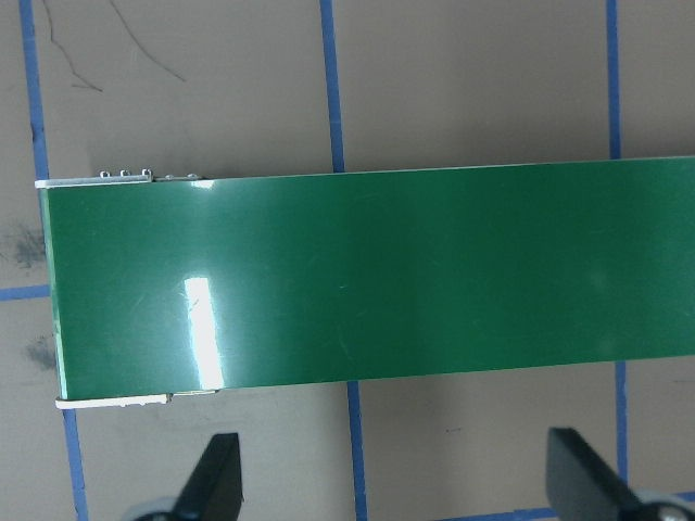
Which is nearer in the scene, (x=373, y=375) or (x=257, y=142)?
(x=373, y=375)

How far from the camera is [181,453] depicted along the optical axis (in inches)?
16.95

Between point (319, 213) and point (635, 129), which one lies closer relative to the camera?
point (319, 213)

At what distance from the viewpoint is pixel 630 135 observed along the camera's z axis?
436mm

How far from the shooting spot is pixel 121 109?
409 mm

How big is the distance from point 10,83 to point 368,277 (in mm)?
330

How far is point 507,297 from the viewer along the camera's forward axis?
0.372 meters

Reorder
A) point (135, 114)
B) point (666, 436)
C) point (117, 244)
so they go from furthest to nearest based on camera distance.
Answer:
point (666, 436), point (135, 114), point (117, 244)

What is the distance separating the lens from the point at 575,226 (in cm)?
37.3

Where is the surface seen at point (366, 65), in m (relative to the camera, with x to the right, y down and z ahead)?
(0.011, -0.160, 0.419)

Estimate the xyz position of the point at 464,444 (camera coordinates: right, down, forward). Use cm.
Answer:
(9.8, 16.6, 44.5)

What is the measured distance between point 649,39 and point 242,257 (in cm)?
39.2

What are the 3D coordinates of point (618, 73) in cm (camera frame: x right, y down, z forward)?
(22.8, -15.9, 43.2)

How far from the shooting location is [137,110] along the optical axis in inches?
16.14

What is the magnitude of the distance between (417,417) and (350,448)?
0.065 meters

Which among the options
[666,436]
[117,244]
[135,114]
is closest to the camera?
[117,244]

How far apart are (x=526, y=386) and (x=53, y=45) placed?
48.9cm

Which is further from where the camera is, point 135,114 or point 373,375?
point 135,114

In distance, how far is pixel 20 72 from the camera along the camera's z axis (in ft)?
1.320

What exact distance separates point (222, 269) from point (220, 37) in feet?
0.644

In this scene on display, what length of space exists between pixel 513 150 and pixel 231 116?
239mm

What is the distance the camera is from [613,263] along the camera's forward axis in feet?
1.238

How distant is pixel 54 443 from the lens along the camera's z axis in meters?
0.424
